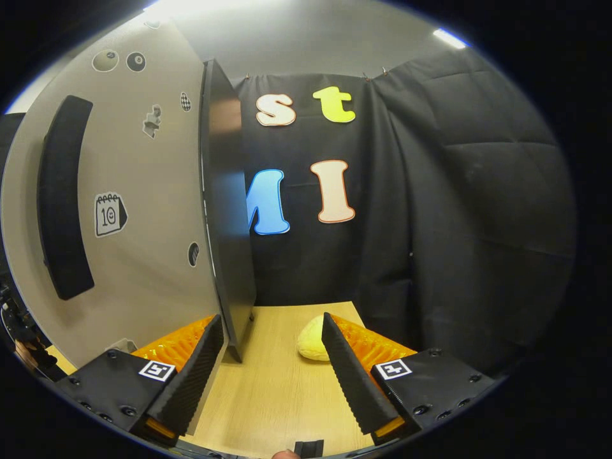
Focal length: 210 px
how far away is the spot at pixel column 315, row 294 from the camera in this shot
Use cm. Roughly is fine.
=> 89 cm
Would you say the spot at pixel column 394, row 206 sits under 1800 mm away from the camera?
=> yes
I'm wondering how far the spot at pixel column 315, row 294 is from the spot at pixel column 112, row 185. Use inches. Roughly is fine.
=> 35 in
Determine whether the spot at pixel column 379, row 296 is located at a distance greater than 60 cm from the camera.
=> yes
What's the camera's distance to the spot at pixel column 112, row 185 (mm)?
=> 116 mm
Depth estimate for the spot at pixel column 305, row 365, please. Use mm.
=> 434 mm
